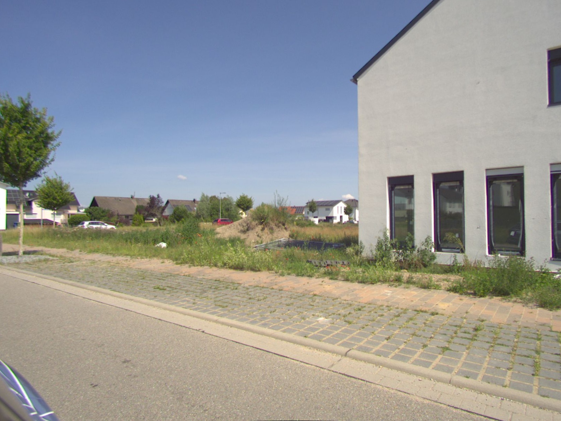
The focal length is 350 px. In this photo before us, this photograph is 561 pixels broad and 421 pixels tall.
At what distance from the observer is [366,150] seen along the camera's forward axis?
1141 centimetres

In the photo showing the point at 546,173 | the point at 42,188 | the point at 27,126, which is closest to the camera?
the point at 546,173

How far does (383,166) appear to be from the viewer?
36.1ft

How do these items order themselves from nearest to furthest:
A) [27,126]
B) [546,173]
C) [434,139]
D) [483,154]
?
[546,173]
[483,154]
[434,139]
[27,126]

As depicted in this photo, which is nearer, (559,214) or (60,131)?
(559,214)

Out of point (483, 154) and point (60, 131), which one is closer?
point (483, 154)

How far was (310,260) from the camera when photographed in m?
9.54

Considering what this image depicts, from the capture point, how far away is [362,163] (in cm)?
1149

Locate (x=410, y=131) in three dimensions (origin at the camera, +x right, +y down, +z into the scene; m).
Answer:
(3.97, -2.33, 10.47)

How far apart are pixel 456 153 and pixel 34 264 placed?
13449 millimetres

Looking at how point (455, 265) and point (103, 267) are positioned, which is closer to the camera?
point (455, 265)

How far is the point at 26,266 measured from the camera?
11.2 meters

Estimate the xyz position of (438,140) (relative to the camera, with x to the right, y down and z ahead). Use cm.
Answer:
(459, -198, 992)

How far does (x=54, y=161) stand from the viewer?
1331 centimetres

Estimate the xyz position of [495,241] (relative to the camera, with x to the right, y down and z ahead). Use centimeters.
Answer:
(583, 83, 921)

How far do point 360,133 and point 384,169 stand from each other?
4.98 feet

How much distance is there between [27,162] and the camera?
12358 millimetres

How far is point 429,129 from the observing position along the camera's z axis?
10101mm

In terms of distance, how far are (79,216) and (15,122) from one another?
245ft

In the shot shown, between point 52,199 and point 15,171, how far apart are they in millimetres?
30544

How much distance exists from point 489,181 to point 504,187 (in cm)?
40

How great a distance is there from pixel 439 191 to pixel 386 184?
1610 mm

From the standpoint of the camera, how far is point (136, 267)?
32.7ft
